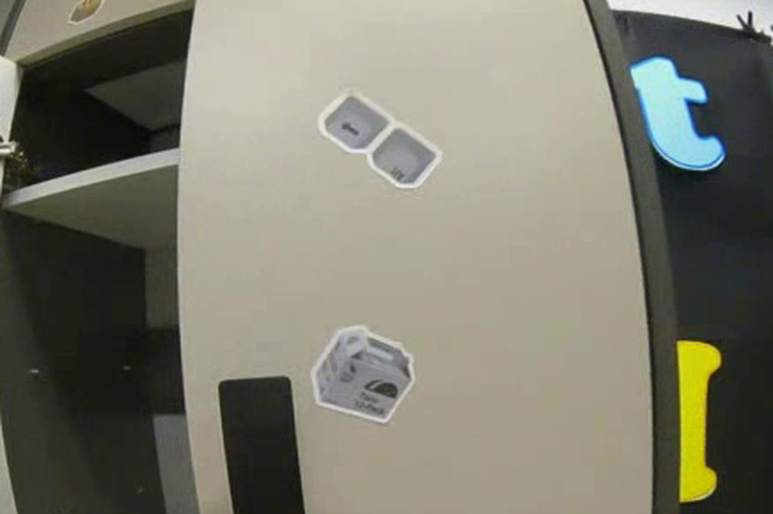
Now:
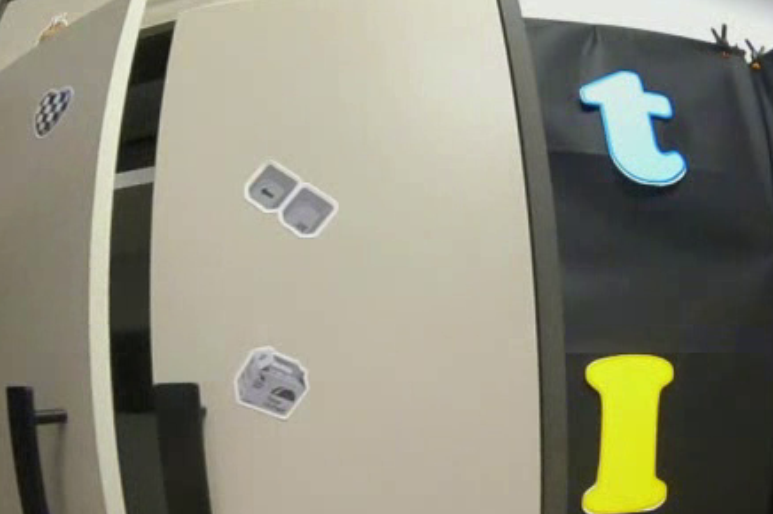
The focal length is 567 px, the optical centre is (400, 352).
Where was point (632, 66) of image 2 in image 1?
[664, 52]
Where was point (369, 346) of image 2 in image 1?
[473, 324]
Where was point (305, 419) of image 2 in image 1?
[409, 414]
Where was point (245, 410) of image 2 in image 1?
[328, 412]
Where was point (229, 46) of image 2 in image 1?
[300, 9]
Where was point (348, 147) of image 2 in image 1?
[437, 112]
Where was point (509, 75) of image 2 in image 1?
[595, 39]
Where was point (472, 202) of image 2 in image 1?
[572, 171]
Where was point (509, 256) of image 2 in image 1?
[614, 227]
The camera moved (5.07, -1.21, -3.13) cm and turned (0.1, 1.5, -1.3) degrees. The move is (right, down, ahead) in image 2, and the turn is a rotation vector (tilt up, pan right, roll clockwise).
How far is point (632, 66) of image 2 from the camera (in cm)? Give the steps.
Match in image 1: (664, 52)
Lens distortion: too large to triangulate
Depth ≈ 98.6 cm
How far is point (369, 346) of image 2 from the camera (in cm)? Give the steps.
Match in image 1: (473, 324)
Lens distortion: small
Without the rotation = (473, 324) rotated by (-0.1, -1.5, 1.3) degrees = (459, 327)
Shift in x = 459 - 369 = 90 px
Pixels from centre = 459 - 400 = 59 px
Depth = (focal length · move right - pixels from centre · move ahead) / shift = (567 · 5.07 - 59 · (-3.13)) / 90 = (2874.69 - (-184.67)) / 90 = 3059.36 / 90 = 34.0 cm
